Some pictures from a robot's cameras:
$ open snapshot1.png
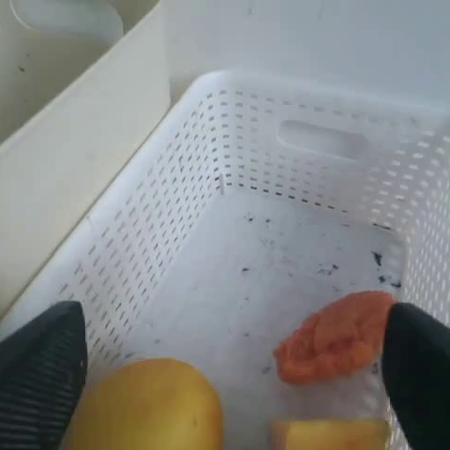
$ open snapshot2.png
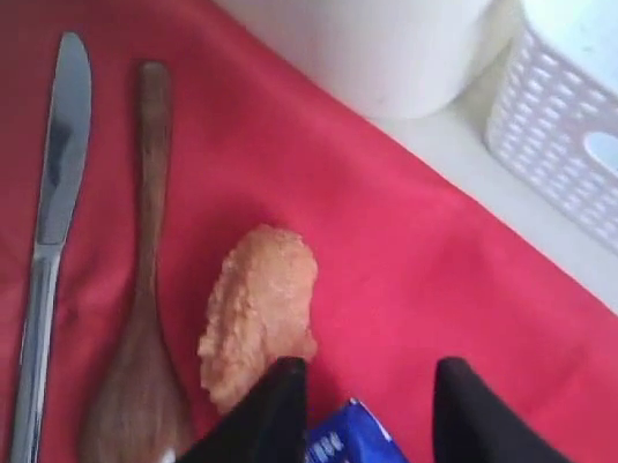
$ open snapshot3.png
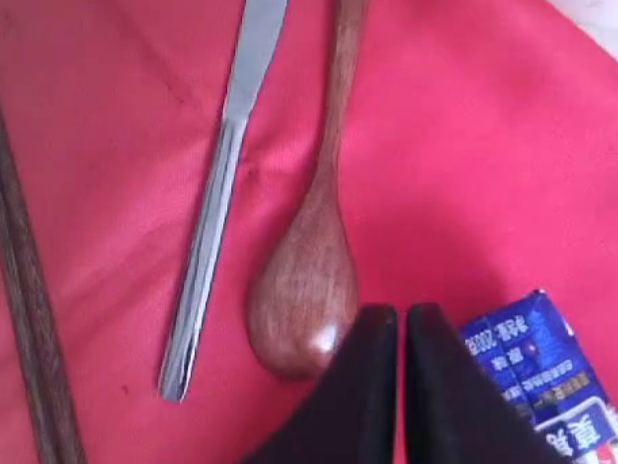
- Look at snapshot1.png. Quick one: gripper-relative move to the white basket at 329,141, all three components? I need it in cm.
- 5.6 cm to the right, 1.6 cm up, 15.4 cm forward
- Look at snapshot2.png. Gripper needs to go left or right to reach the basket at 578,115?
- right
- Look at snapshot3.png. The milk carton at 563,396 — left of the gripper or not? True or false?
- false
